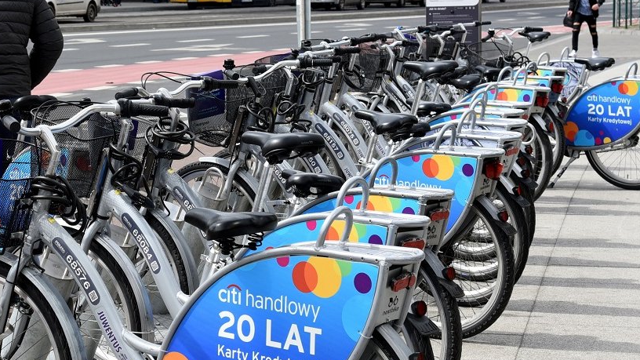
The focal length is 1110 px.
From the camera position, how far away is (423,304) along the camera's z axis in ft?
10.7

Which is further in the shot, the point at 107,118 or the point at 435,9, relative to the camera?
the point at 435,9

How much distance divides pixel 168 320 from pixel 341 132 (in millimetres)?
3067

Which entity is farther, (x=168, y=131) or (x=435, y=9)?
(x=435, y=9)

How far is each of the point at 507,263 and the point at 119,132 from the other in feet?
6.25

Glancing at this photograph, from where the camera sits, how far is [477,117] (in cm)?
609

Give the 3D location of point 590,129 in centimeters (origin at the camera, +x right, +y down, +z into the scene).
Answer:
(211, -40, 869)

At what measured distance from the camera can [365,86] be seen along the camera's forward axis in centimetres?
750

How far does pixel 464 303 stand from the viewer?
5392mm

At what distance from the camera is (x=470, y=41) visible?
1378 centimetres

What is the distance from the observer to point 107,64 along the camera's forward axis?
20564mm

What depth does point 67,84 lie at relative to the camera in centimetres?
1710

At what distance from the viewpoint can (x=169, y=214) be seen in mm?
4724

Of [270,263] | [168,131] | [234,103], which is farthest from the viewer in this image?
[234,103]

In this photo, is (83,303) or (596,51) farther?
(596,51)

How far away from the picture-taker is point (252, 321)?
3218mm

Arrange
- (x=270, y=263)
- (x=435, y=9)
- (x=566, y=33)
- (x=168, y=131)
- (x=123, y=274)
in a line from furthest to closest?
1. (x=566, y=33)
2. (x=435, y=9)
3. (x=168, y=131)
4. (x=123, y=274)
5. (x=270, y=263)

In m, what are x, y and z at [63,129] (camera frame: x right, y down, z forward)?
(-0.86, -0.17, 3.73)

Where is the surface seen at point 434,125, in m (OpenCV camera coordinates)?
(0.67, -0.32, 6.50)

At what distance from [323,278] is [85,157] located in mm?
1163

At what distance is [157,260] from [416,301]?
1024 mm

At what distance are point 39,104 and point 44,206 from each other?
514 mm

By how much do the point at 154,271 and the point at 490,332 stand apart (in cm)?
209
